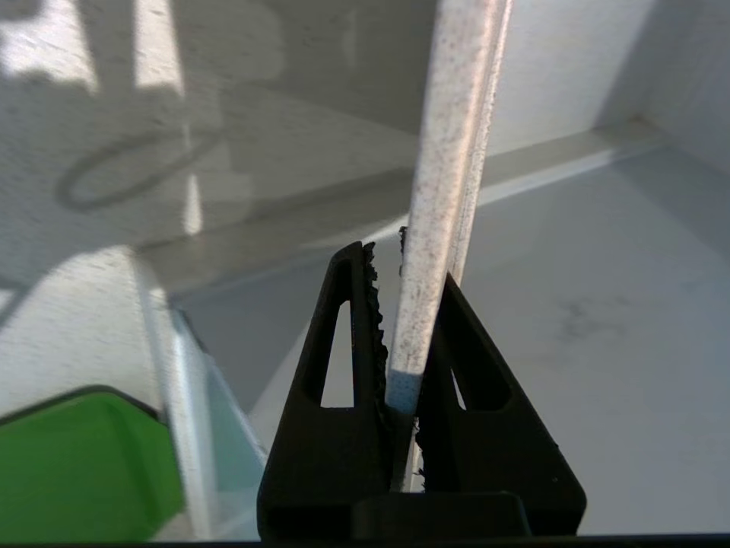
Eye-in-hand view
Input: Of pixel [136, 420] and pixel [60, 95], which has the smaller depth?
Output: pixel [60, 95]
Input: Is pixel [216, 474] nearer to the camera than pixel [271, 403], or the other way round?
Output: pixel [271, 403]
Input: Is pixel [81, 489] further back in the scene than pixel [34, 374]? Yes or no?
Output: yes
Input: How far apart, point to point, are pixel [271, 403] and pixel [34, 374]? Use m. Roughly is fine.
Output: roughly 0.19 m
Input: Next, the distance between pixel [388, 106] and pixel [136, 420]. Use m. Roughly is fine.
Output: roughly 0.32 m
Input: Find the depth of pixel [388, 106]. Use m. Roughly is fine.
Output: roughly 0.36 m
